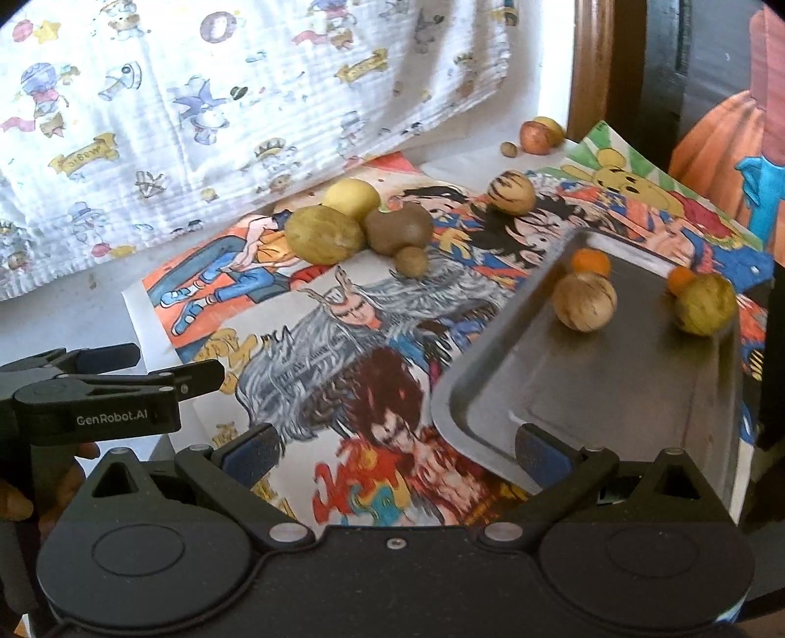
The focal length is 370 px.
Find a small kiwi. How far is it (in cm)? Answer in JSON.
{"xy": [410, 259], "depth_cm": 29.7}
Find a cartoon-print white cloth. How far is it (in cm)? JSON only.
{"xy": [221, 122], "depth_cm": 28.2}
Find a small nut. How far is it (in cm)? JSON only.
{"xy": [509, 149], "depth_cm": 52.3}
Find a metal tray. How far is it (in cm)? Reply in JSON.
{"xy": [588, 392], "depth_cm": 22.0}
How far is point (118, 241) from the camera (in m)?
0.29
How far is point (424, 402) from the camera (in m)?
0.22
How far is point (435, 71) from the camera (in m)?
0.40
